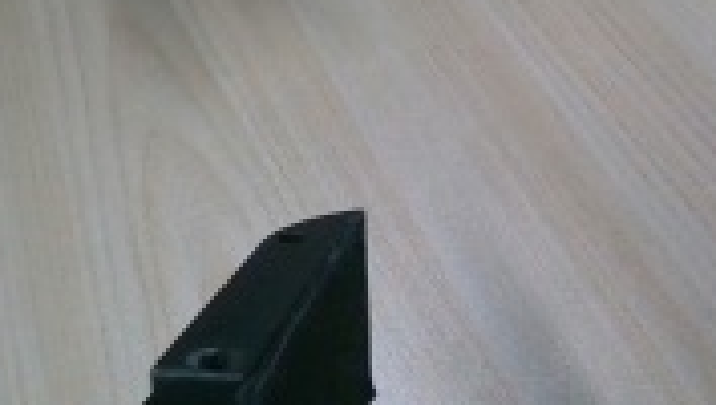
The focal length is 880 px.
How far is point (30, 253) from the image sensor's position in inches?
7.53

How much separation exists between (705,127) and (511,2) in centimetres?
5.1

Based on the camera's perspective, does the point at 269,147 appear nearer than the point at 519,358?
No

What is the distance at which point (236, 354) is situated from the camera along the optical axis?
0.231ft

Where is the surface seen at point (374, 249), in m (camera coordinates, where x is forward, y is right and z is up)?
(0.157, 0.004, -0.008)

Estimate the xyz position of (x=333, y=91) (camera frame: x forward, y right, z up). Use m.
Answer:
(0.181, -0.004, 0.022)

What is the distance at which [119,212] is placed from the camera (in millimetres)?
187

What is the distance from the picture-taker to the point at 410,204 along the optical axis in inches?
6.24

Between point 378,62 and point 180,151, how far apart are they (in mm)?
44

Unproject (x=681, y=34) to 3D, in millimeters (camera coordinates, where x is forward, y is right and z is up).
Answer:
(153, 59, 31)

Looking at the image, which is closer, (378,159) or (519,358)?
(519,358)

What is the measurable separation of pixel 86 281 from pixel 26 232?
0.02m

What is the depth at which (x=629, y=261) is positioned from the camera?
135 millimetres

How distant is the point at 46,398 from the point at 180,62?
76 millimetres

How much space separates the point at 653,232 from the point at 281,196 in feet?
0.23

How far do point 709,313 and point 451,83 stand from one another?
6.9 centimetres

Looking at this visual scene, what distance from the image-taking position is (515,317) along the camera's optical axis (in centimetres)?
13.8

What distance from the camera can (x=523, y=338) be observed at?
136 mm

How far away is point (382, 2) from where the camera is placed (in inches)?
7.44

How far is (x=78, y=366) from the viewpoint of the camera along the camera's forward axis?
171mm
